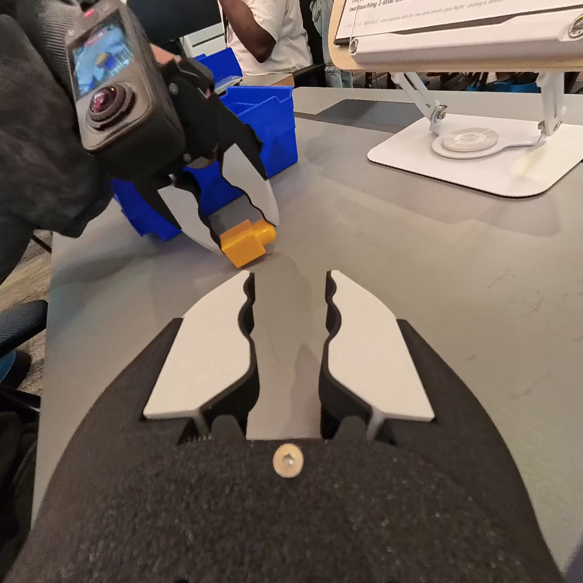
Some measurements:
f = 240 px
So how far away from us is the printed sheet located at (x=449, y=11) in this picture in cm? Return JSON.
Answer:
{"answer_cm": 20.6}
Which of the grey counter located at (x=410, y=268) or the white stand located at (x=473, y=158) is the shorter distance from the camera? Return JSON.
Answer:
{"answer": "grey counter"}
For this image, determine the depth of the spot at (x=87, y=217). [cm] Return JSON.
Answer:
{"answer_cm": 29.3}
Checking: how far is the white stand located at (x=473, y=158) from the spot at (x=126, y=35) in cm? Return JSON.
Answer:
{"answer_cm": 35.9}
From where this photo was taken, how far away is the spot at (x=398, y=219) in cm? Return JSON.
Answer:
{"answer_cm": 27.4}
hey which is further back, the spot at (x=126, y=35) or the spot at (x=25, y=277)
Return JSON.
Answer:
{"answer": "spot at (x=25, y=277)"}
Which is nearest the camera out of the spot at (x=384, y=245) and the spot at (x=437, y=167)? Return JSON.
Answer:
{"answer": "spot at (x=384, y=245)"}
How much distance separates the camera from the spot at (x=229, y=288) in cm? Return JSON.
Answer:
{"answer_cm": 10.8}
